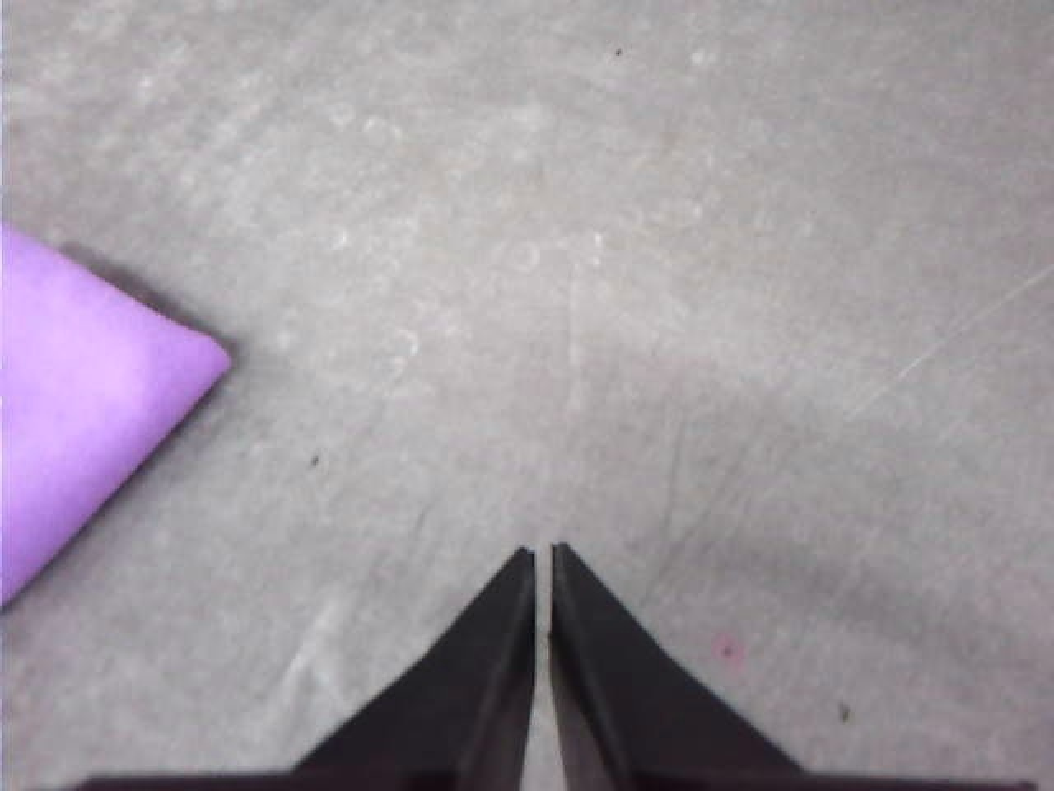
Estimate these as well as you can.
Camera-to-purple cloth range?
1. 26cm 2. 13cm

1

